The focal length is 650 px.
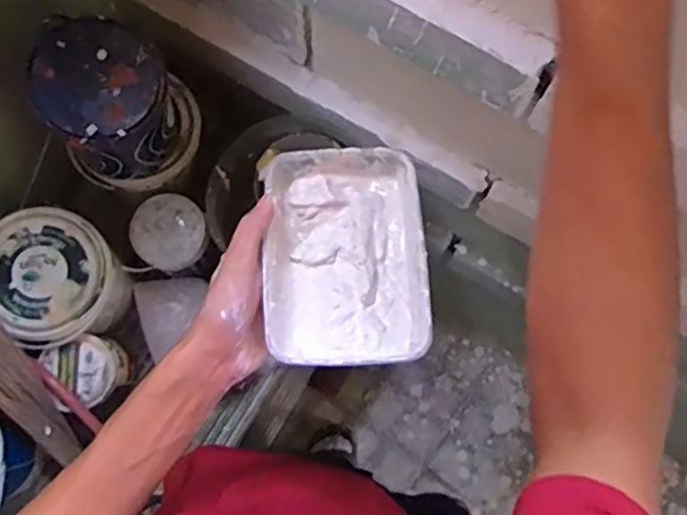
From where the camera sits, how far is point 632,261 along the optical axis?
301 millimetres

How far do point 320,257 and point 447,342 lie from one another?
1.117 meters

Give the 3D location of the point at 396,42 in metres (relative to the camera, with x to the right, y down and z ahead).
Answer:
(0.052, -0.211, 0.635)

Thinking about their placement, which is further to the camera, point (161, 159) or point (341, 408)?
point (341, 408)

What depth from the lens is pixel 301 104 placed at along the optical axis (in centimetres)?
87.8

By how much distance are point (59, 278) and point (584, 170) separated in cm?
75.3

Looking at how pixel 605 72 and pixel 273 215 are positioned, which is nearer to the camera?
pixel 605 72

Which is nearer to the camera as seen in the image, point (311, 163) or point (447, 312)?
point (311, 163)

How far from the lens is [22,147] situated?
2.939ft

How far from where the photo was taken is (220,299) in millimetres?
441

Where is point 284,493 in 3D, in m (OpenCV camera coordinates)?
(-0.049, 0.199, 0.546)

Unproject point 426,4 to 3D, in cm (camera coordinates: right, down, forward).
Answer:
(7.5, -23.0, 58.6)

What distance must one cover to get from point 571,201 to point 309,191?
24.8 centimetres

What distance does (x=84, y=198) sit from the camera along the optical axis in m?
1.017

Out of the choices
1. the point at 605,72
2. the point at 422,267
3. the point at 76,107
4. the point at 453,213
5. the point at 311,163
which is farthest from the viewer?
the point at 453,213

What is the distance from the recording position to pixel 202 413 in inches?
18.24

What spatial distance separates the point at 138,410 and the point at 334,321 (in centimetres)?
14.8

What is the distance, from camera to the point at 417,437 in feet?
5.009

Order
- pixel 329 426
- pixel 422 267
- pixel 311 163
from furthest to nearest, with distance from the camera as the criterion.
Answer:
pixel 329 426 → pixel 311 163 → pixel 422 267

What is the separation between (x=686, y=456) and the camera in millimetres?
1492

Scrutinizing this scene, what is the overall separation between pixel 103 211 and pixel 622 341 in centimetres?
89.0

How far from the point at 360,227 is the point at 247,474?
0.250 meters

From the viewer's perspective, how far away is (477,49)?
0.589m
